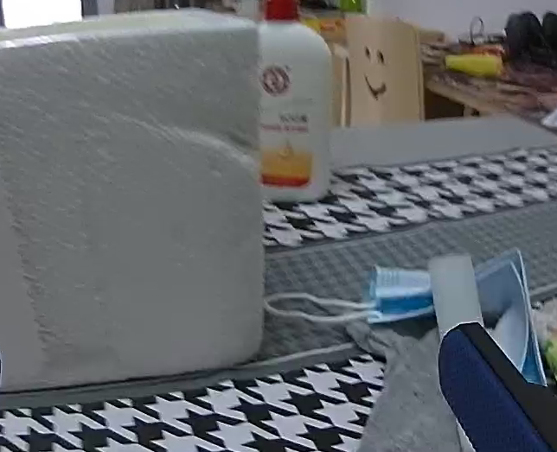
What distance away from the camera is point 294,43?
37.7 centimetres

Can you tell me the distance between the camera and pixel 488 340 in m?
0.101

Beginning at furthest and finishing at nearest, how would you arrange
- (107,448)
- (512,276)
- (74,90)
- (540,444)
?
(512,276) → (107,448) → (74,90) → (540,444)

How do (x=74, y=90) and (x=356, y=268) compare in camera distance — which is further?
(x=356, y=268)

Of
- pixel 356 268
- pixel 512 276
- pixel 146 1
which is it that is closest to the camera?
pixel 512 276

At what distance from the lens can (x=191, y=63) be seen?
0.185 m

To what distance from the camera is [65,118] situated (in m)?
0.178

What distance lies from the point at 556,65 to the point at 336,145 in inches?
33.36

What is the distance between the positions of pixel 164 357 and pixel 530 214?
323 mm

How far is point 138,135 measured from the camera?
0.189m

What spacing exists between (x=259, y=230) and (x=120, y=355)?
8.5 cm

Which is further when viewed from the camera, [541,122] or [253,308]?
[541,122]

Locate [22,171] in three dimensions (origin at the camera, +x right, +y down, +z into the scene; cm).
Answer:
(-9.4, -1.9, 18.0)

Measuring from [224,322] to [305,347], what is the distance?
54 mm

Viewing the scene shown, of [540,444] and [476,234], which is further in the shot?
[476,234]

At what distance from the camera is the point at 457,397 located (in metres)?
0.104

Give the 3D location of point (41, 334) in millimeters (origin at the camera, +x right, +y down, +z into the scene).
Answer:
(-101, 49, 212)

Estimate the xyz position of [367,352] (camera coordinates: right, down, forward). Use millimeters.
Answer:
(46, 64, 264)

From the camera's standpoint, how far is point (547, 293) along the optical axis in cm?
30.8

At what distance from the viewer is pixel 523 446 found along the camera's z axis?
77 millimetres

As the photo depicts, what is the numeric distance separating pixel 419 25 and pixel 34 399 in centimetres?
200.8

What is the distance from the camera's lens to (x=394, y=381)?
0.760 ft

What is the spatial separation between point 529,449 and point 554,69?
4.104ft
